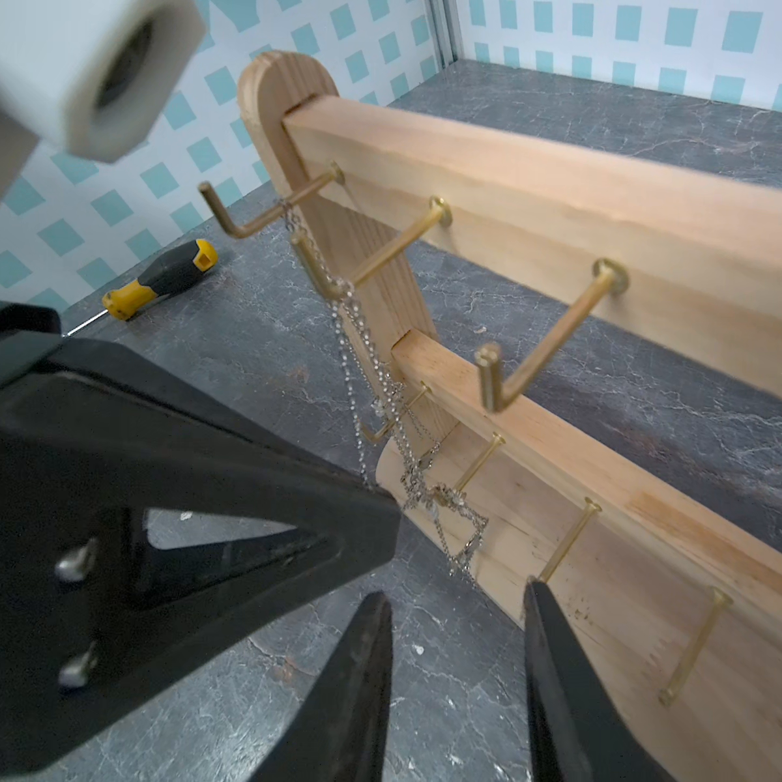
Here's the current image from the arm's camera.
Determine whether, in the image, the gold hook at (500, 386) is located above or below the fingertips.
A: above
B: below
A
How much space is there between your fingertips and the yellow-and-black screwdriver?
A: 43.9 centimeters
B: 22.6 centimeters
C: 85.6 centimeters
A
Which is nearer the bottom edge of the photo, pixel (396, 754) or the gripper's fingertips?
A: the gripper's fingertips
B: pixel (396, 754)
B
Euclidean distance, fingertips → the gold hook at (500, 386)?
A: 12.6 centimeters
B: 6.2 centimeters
B
